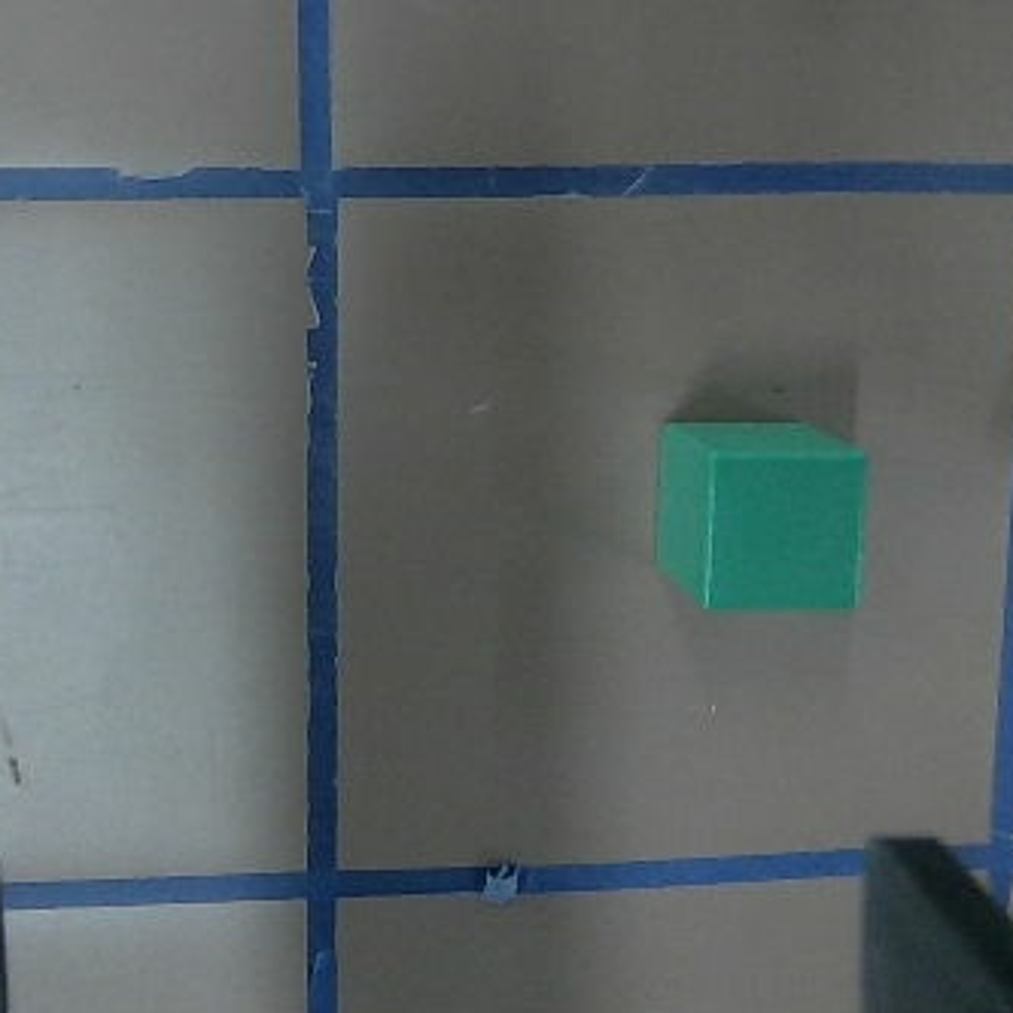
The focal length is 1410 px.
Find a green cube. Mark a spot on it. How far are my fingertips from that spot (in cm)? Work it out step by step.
Where the fingertips would meet: pixel (421, 876), depth ≈ 16.0 cm
Green cube: pixel (762, 515), depth ≈ 42.2 cm
Forward = object depth − fingertip depth = 42.2 − 16.0 = 26.2 cm
Right of the fingertips ≈ 12.2 cm
Down from the fingertips ≈ -1.4 cm
Straight-line distance = √(forward² + right² + down²) = √(26.2² + 12.2² + (-1.4)²) = 28.9 cm
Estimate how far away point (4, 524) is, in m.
0.458
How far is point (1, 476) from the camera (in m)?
0.456
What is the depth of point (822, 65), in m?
0.453
